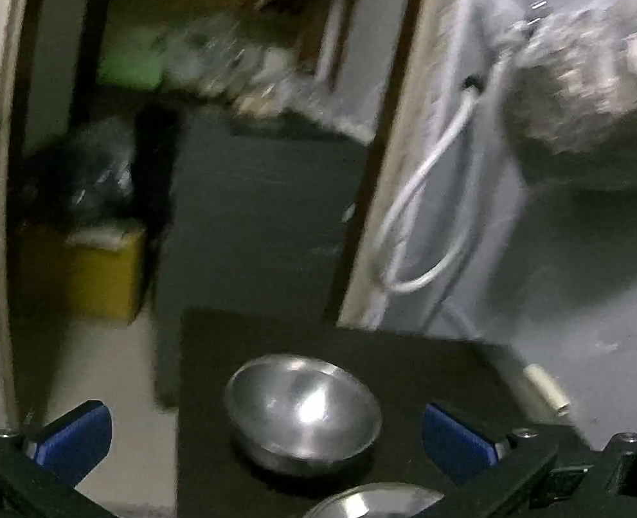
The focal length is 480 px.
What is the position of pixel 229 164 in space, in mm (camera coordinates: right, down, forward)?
(-215, -234, 1148)

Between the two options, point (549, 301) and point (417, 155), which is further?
point (417, 155)

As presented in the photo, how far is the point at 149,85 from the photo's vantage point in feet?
5.683

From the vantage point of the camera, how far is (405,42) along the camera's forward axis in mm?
847

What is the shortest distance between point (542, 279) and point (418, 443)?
34.9cm

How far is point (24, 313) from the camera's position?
5.252ft

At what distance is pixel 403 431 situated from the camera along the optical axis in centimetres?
46.2

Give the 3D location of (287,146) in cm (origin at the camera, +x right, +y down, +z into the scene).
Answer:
(-7.3, -28.1, 117.3)

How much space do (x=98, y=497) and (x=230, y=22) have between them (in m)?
1.807

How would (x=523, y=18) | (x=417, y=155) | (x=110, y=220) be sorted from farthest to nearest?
(x=110, y=220) > (x=417, y=155) > (x=523, y=18)

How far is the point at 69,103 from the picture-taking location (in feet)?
5.664

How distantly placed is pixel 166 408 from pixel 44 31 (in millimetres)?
1493

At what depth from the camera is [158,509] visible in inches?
41.93

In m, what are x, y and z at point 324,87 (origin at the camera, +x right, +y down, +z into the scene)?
(0.025, -0.524, 1.401)

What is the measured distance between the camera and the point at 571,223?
615mm

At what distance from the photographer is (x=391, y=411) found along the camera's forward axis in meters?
0.489

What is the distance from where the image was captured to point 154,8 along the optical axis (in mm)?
1710

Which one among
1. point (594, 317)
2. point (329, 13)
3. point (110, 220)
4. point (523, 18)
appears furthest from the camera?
point (329, 13)

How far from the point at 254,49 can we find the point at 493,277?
5.080ft

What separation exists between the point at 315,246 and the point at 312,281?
0.105 metres

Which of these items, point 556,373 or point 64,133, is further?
point 64,133

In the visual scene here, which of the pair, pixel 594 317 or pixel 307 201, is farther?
pixel 307 201

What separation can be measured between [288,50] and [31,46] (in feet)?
4.508
